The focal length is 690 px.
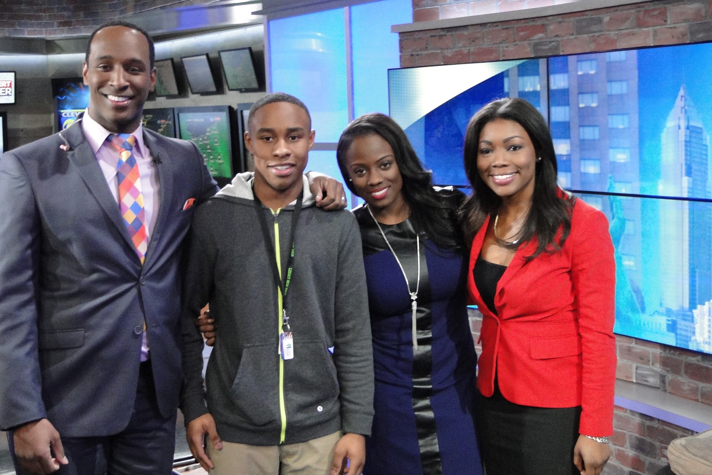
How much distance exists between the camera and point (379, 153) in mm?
2127

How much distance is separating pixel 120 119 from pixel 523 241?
119cm

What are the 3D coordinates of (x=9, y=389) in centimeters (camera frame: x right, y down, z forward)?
(-86, 38, 173)

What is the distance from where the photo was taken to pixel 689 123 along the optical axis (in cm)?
312

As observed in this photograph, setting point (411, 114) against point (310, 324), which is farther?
point (411, 114)

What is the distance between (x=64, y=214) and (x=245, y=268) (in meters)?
0.48

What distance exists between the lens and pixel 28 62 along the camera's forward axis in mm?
10078

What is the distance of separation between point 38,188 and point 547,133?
143cm

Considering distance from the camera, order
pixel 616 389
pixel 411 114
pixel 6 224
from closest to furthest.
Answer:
pixel 6 224
pixel 616 389
pixel 411 114

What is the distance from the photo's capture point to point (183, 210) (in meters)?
2.00

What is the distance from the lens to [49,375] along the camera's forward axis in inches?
72.5

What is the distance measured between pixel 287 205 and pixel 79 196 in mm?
548

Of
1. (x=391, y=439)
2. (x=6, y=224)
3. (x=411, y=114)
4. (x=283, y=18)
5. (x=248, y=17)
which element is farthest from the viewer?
(x=248, y=17)

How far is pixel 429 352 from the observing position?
2.08 m

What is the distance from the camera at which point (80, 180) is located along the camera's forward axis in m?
1.84

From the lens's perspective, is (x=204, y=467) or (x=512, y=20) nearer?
(x=204, y=467)

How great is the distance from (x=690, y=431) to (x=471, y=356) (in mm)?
1648

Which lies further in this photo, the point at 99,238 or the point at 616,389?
the point at 616,389

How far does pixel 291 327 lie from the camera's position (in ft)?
6.16

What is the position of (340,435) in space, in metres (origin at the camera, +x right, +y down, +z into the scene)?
(-0.04, 0.55, 1.94)

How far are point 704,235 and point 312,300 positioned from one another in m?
2.09

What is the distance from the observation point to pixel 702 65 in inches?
120

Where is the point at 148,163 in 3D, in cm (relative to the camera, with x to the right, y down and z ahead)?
(-60, -22, 202)
